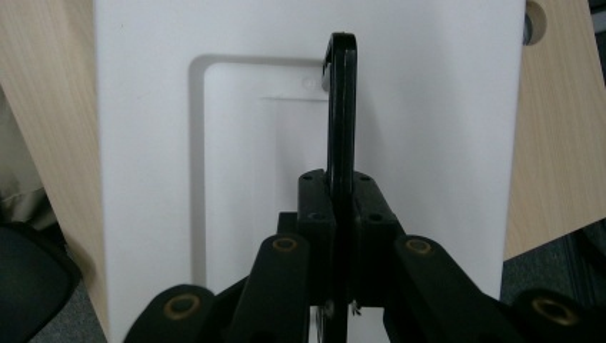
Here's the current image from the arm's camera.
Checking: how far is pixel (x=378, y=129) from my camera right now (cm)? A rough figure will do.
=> Roughly 11 centimeters
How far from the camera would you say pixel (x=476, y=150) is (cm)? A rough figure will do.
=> Roughly 13 centimeters
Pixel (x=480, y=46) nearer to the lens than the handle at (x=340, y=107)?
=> No
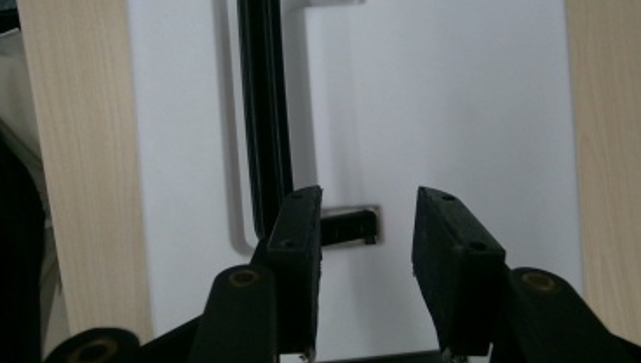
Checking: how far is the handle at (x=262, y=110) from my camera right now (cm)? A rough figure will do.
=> Roughly 13 centimeters
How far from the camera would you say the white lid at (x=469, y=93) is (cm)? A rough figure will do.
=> Roughly 15 centimeters
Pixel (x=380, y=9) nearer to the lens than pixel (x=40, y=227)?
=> Yes
